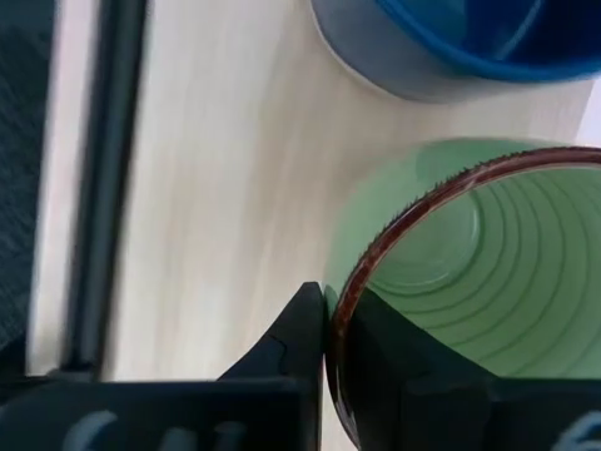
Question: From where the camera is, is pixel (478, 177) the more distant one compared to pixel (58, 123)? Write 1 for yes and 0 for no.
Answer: 0

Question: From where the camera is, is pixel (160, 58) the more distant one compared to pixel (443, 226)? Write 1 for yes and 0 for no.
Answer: 1

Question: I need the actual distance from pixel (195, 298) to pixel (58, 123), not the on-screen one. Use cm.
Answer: 11.8

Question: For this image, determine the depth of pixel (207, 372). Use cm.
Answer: 21.0

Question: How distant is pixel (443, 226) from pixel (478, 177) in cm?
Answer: 7.5

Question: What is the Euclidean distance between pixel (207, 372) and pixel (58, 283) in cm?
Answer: 10.0

